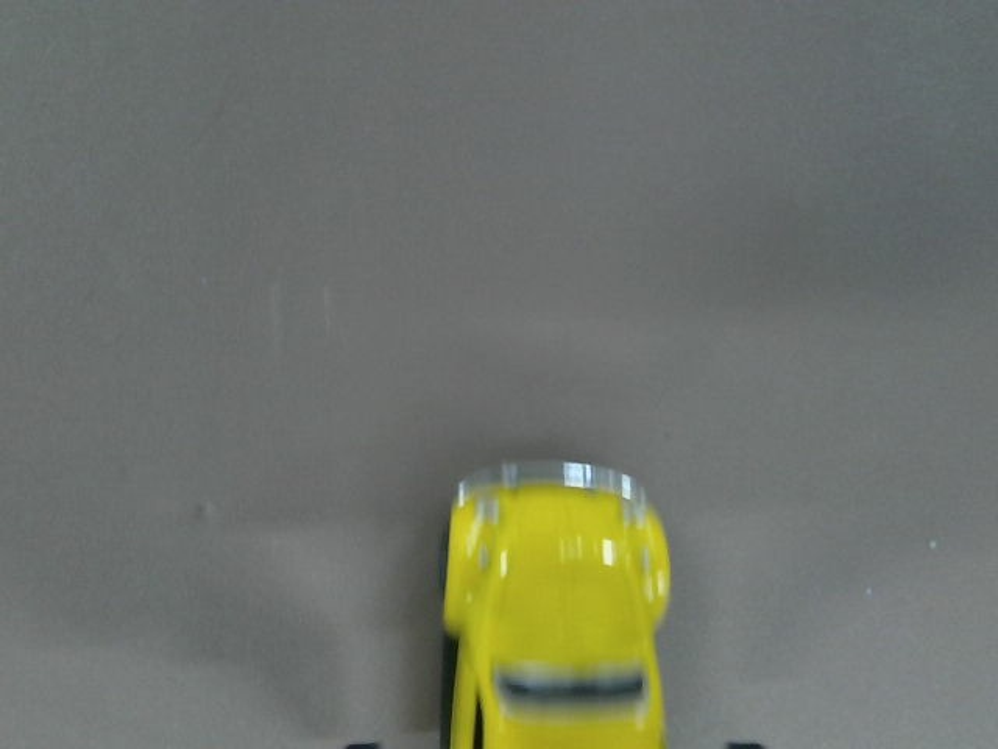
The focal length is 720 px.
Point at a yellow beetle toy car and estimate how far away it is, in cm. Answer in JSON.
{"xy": [580, 685], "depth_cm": 14.0}
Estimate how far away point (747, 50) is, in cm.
20.3
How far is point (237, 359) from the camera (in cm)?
18.0
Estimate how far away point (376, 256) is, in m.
0.185
